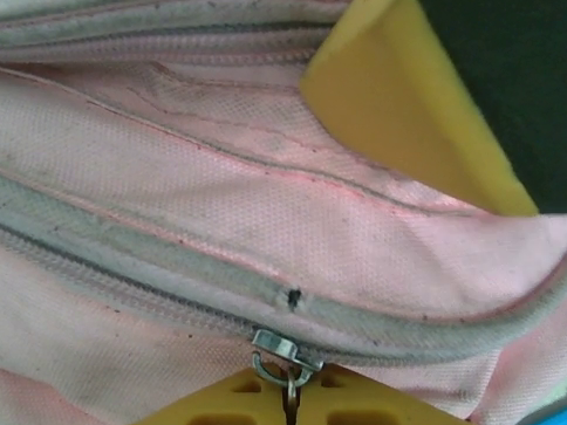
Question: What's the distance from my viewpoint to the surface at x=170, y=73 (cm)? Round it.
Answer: approximately 8cm

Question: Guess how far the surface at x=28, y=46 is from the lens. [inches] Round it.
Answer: approximately 3in

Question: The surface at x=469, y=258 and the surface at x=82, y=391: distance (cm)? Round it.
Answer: approximately 8cm

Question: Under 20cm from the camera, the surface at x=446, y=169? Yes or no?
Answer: yes

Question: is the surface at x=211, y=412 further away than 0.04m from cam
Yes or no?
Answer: yes

